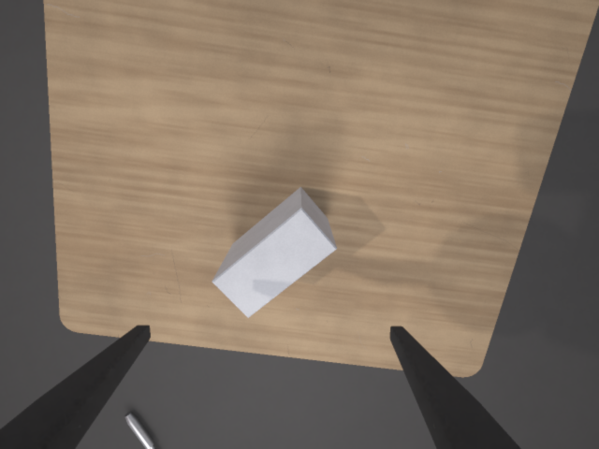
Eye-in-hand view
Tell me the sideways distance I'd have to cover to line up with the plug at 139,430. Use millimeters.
left: 121 millimeters
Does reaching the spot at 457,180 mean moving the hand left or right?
right
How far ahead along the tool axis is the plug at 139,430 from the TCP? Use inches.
5 inches
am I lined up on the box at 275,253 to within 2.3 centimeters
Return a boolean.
true
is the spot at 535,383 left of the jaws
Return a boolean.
false
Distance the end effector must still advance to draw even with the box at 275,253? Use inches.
2 inches
